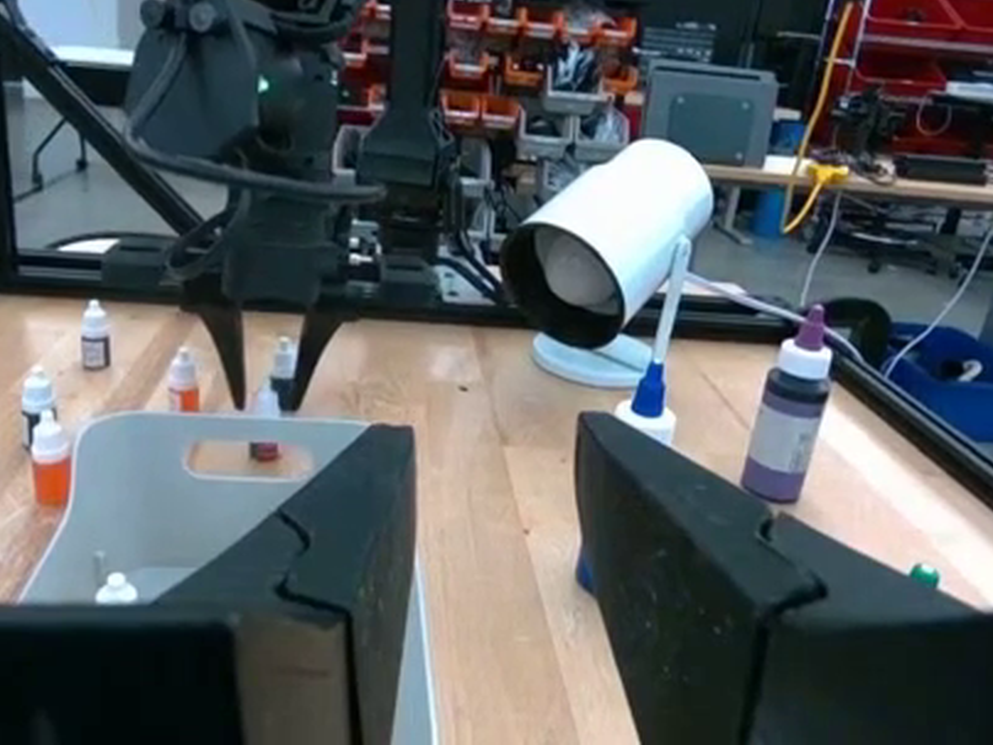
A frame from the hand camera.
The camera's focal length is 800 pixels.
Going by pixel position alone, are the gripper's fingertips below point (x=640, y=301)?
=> Yes.
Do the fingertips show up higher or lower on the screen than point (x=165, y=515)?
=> Higher.
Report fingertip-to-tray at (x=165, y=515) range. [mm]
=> Approximately 297 millimeters.
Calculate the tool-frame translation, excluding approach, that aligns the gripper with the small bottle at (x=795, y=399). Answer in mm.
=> 201 millimeters to the right, 152 millimeters down.
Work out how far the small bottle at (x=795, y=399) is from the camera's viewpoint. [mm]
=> Approximately 450 millimeters.
